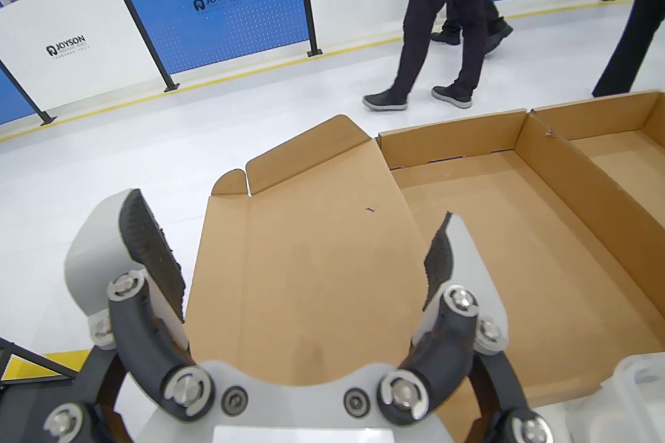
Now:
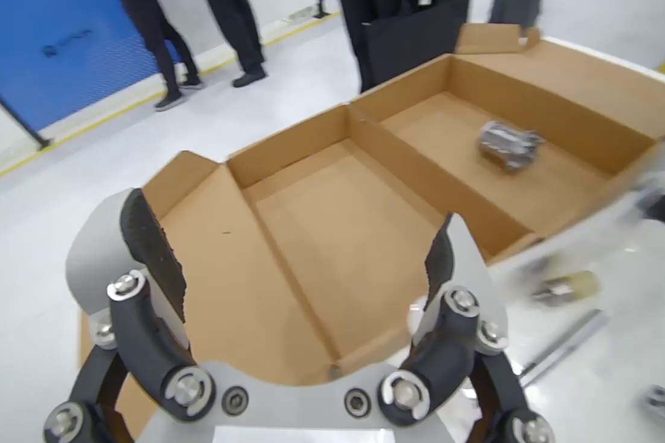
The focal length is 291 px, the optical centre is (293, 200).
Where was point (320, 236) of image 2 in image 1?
hidden
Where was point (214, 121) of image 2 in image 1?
[326, 102]
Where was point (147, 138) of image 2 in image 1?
[259, 104]
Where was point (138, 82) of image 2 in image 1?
[270, 49]
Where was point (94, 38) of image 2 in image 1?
[239, 0]
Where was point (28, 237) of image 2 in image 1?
[140, 162]
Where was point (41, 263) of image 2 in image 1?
[144, 187]
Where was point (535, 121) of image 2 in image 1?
out of view
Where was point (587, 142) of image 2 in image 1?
out of view
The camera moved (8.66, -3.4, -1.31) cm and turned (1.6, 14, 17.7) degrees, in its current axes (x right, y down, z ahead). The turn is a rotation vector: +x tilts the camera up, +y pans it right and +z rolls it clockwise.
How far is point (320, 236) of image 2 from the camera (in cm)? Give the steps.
Same point in image 1: hidden, so can't triangulate
Estimated depth ≈ 38.1 cm
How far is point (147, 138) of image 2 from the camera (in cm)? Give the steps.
Same point in image 1: (259, 104)
Lens distortion: small
Corrected for the turn = (259, 104) rotated by (-1.6, -14, -17.7) degrees = (156, 133)
Parallax in x = 156 - 147 = 9 px, too small to triangulate
Estimated depth ≈ 211.0 cm
